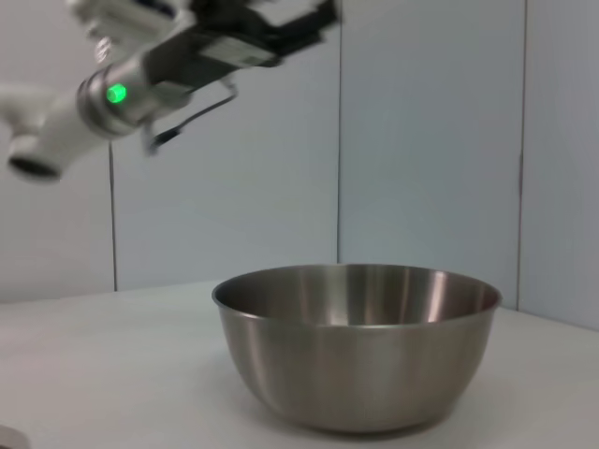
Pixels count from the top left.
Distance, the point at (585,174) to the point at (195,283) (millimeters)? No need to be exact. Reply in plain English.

They're about 578 mm apart.

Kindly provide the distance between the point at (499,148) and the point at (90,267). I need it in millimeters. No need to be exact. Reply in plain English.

My estimate is 595 mm.

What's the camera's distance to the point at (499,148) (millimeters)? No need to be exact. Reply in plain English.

The camera is 740 mm from the point at (499,148).

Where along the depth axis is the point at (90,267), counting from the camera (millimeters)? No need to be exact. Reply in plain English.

The camera is 832 mm from the point at (90,267).

